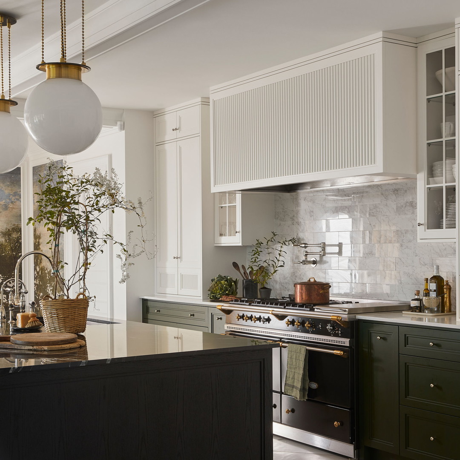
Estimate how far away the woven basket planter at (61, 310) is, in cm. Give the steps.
Opposite edges: (39, 305), (88, 305)
Real size ≈ 22.4 cm
Size in the image = 88 - 39 = 49 px
Focal length ≈ 620 px
Depth = focal length * real size / size in the image = 620 * 22.4 / 49 = 283.4 cm
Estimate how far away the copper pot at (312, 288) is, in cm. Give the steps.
Opposite edges: (294, 286), (331, 286)
Real size ≈ 27.2 cm
Size in the image = 331 - 294 = 37 px
Depth = focal length * real size / size in the image = 620 * 27.2 / 37 = 455.8 cm
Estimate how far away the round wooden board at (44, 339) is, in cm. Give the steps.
Opposite edges: (10, 339), (77, 339)
Real size ≈ 28.0 cm
Size in the image = 77 - 10 = 67 px
Depth = focal length * real size / size in the image = 620 * 28.0 / 67 = 259.1 cm
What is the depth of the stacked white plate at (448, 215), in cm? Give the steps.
Opposite edges: (447, 203), (447, 228)
Real size ≈ 16.0 cm
Size in the image = 228 - 203 = 25 px
Depth = focal length * real size / size in the image = 620 * 16.0 / 25 = 396.8 cm
